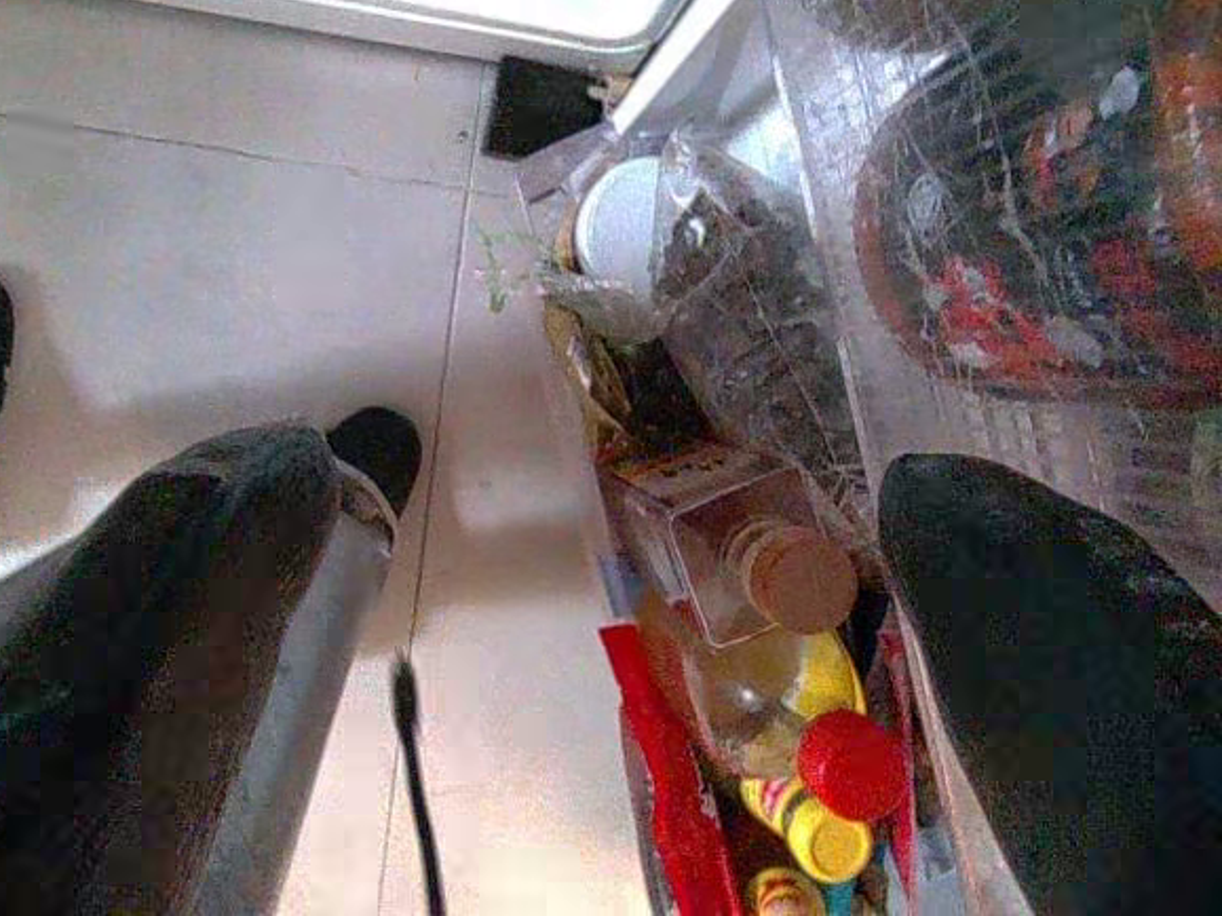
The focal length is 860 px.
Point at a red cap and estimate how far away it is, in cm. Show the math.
Pixel: (845, 765)
Opposite edges: (851, 710), (851, 819)
Apparent size = 819 - 710 = 109 px
Real size ≈ 3.0 cm
Depth = focal length × real size / apparent size = 860 × 3.0 / 109 = 23.7 cm
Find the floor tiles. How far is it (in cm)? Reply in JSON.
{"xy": [146, 260], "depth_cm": 60.1}
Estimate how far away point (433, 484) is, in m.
0.64
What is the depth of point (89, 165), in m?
0.59
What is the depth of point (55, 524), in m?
0.60
